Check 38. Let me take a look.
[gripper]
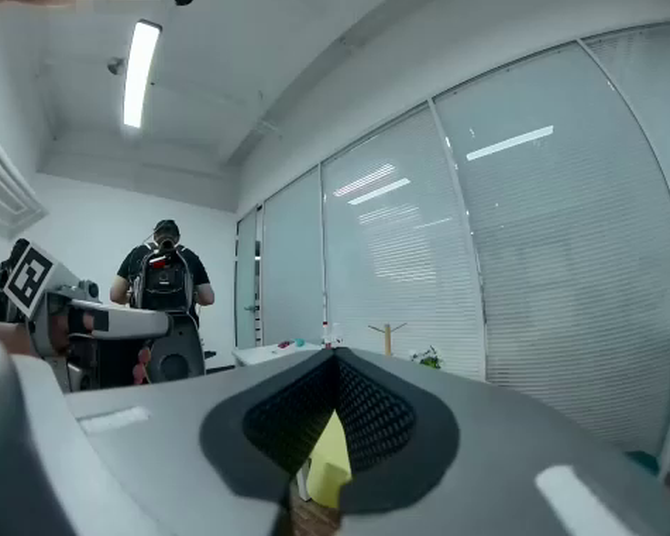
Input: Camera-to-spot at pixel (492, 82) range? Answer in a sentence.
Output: It's roughly 0.78 metres from the lens.
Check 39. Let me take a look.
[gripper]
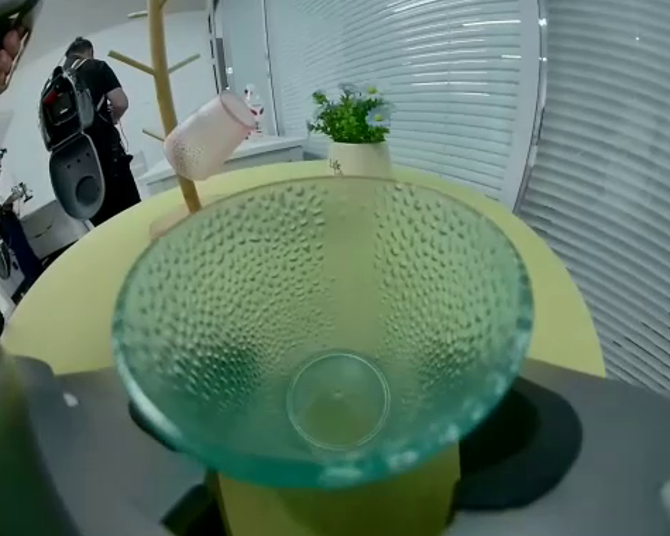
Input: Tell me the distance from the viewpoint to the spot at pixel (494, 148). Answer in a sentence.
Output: The spot at pixel (494, 148) sits about 0.31 metres away.
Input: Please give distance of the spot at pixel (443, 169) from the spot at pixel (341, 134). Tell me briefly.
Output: Roughly 0.26 metres.
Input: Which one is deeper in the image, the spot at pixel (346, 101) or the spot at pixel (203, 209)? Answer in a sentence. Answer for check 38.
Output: It would be the spot at pixel (203, 209).
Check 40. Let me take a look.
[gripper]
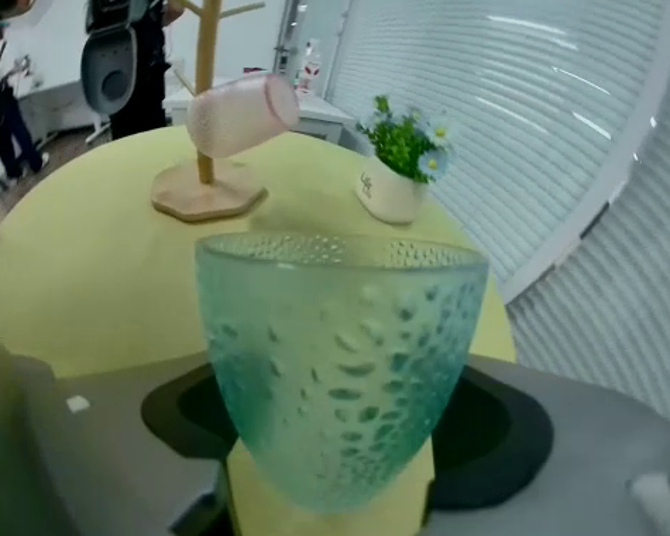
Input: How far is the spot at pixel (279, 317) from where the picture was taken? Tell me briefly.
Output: Around 0.07 metres.
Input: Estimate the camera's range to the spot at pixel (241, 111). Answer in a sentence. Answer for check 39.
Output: The depth is 0.20 metres.
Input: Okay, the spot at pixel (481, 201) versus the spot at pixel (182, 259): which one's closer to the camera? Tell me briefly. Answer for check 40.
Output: Should be the spot at pixel (182, 259).
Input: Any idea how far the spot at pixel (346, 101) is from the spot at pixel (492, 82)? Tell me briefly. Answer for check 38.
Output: Around 1.28 metres.
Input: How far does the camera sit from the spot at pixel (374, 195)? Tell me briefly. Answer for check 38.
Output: 1.42 metres, roughly.
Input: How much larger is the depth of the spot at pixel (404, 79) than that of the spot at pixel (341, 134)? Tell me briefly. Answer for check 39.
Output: Just about 0.07 metres.
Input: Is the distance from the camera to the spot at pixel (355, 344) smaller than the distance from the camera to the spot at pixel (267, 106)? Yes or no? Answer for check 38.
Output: yes
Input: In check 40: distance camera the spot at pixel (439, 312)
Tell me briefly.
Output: Looks like 0.07 metres.
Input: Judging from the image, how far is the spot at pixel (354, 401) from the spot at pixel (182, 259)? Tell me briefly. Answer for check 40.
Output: Roughly 0.20 metres in a straight line.
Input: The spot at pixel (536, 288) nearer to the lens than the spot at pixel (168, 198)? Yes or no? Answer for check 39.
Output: yes
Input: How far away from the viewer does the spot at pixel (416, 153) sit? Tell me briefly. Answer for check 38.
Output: Depth: 1.19 metres.
